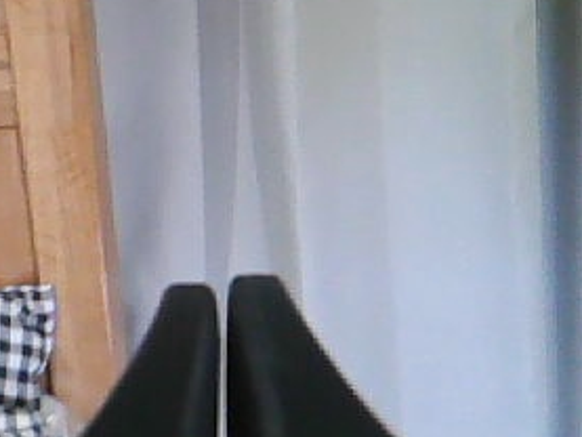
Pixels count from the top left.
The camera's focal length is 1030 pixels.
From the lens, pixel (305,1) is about 89.7 centimeters away.
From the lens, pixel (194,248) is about 103.0 centimeters away.
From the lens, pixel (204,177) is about 101.7 centimeters away.
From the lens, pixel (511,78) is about 95.9 centimeters away.
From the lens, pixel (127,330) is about 97.9 centimeters away.
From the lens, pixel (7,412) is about 87.9 centimeters away.
